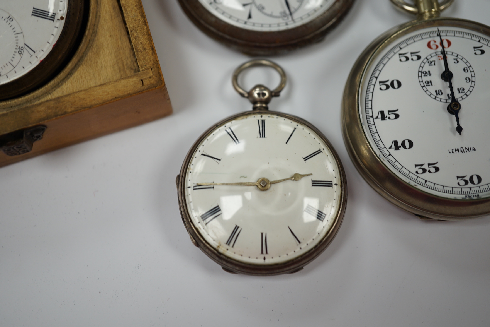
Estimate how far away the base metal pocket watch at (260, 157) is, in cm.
22.0
